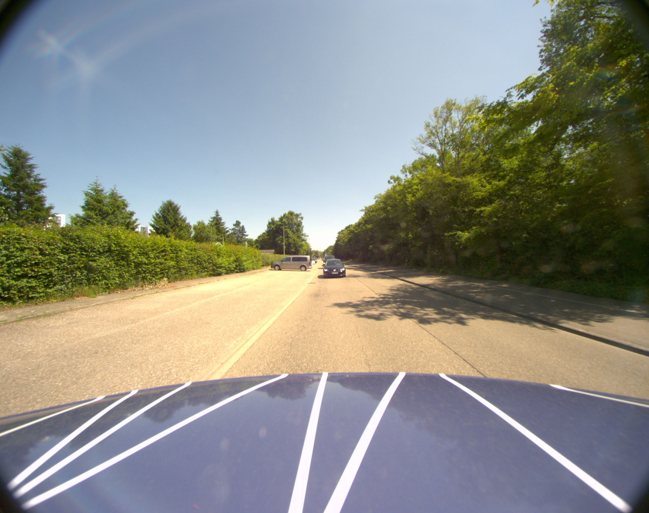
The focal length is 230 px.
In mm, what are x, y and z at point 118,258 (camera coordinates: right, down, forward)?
(-8277, -7, 9087)

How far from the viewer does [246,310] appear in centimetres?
730

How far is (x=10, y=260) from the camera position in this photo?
6.07m

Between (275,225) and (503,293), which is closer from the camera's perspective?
(503,293)

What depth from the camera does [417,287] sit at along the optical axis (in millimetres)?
12377

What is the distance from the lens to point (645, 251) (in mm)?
7867

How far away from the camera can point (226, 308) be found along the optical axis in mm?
7535

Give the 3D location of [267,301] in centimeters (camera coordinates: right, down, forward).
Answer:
(-230, 165, 892)

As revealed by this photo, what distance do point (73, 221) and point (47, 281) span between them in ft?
92.0

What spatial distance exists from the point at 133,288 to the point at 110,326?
18.4 ft

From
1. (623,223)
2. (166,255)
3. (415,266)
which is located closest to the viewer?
(623,223)

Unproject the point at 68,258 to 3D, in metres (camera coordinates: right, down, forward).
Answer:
(-8.49, -0.01, 7.53)

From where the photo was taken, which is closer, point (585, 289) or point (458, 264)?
point (585, 289)

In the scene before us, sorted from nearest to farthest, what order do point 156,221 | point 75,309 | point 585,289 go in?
point 75,309, point 585,289, point 156,221

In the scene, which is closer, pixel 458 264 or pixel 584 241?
pixel 584 241

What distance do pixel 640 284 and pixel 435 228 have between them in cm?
1490

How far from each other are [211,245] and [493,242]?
63.7ft

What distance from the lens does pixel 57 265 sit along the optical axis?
7.15 m

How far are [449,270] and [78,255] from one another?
21006mm

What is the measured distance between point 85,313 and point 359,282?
39.0 ft

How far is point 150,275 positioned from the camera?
10.8 m

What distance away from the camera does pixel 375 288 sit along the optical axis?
11.6m

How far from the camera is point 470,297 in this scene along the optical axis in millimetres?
8843
